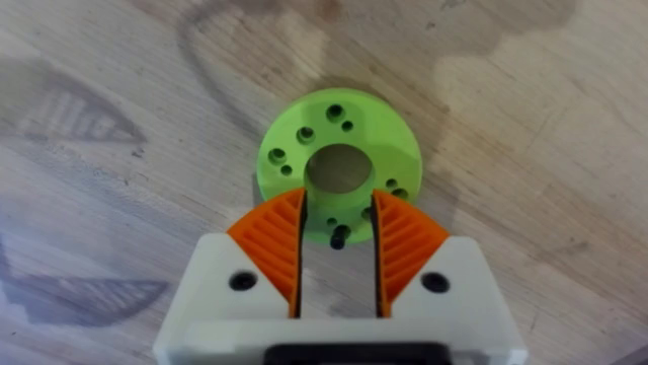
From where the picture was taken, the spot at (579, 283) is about 0.258 meters away.
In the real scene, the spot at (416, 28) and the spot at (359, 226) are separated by 0.108 meters, point to point.
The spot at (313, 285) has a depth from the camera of 0.256 meters.
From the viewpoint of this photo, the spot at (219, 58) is 0.191 meters away.
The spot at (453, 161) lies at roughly 0.217 meters from the camera.
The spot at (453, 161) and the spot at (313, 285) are 0.124 meters apart.
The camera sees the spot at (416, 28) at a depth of 0.187 meters.
